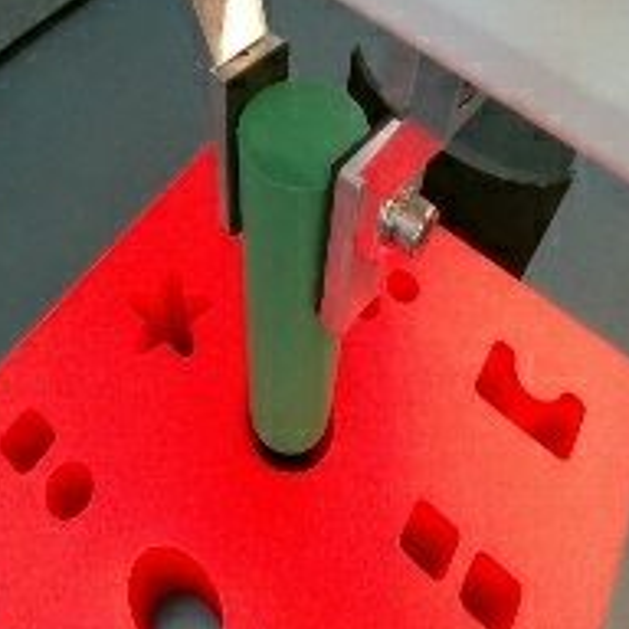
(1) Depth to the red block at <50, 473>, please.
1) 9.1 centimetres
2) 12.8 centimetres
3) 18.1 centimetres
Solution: 3) 18.1 centimetres
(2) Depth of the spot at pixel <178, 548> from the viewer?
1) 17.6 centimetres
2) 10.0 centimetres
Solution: 1) 17.6 centimetres
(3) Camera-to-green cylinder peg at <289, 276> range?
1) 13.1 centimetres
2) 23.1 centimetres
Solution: 1) 13.1 centimetres
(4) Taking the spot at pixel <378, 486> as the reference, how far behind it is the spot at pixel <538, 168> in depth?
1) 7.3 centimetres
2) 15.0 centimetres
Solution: 2) 15.0 centimetres
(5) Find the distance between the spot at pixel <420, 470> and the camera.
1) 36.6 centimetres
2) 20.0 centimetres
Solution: 2) 20.0 centimetres
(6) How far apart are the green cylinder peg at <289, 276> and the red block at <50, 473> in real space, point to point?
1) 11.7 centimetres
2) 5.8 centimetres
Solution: 1) 11.7 centimetres
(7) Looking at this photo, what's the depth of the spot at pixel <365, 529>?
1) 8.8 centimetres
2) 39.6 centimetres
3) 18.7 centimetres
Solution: 3) 18.7 centimetres
